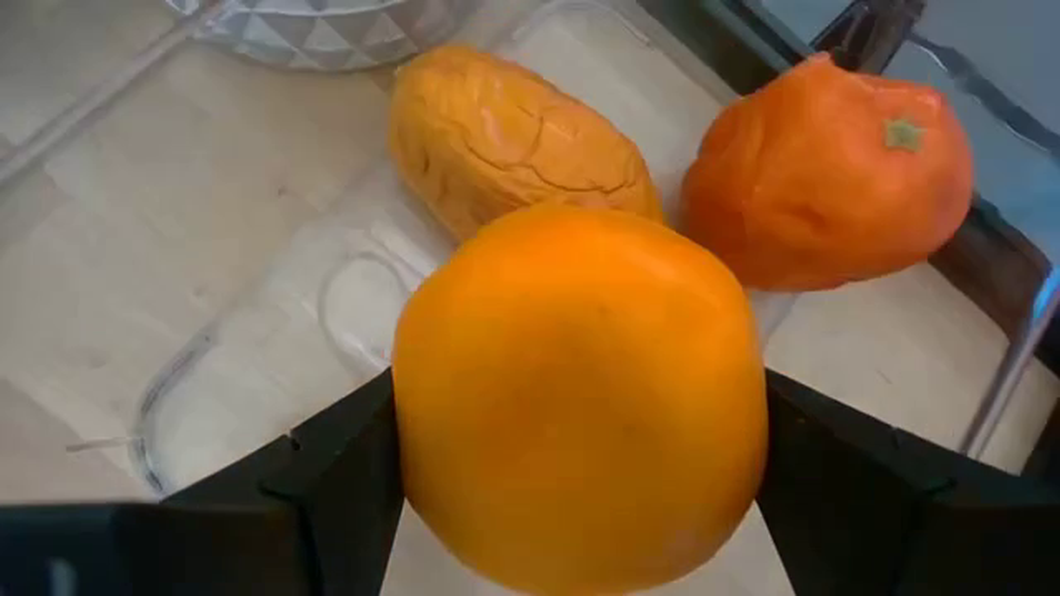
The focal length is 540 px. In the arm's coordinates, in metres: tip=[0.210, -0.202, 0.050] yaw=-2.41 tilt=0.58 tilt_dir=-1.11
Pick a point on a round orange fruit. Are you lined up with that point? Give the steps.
Round orange fruit: pixel (582, 388)
Going straight down, the gripper lands at: (579, 386)
Offset right in the image ~ -0.006 m
Offset up in the image ~ -0.001 m
Image right, in the arm's axes = (cos(yaw), sin(yaw)) = (cos(-2.41), sin(-2.41)) = (-0.744, -0.668)
Image up, in the arm's axes = (-sin(yaw), cos(yaw)) = (0.668, -0.744)
Move = offset right * image right + offset up * image up = -0.006 * (-0.744, -0.668) + (-0.001) * (0.668, -0.744) = (0.004, 0.005) m
New position = tip + move = (0.210, -0.202) + (0.004, 0.005) = (0.214, -0.197) m
Distance to move = sqrt(0.004**2 + 0.005**2) = 0.006 m
Lined up (within 0.02 m)? 0.006 < 0.02, so yes
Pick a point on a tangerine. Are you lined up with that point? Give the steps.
Tangerine: pixel (833, 166)
Going straight down, the gripper lands at: (579, 386)
Offset right in the image ~ 0.065 m
Offset up in the image ~ 0.053 m
Image right, in the arm's axes = (cos(yaw), sin(yaw)) = (cos(-2.41), sin(-2.41)) = (-0.744, -0.668)
Image up, in the arm's axes = (-sin(yaw), cos(yaw)) = (0.668, -0.744)
Move = offset right * image right + offset up * image up = 0.065 * (-0.744, -0.668) + 0.053 * (0.668, -0.744) = (-0.013, -0.083) m
New position = tip + move = (0.210, -0.202) + (-0.013, -0.083) = (0.197, -0.285) m
Distance to move = sqrt((-0.013)**2 + (-0.083)**2) = 0.084 m
Lined up (within 0.02 m)? 0.084 >= 0.02, so no
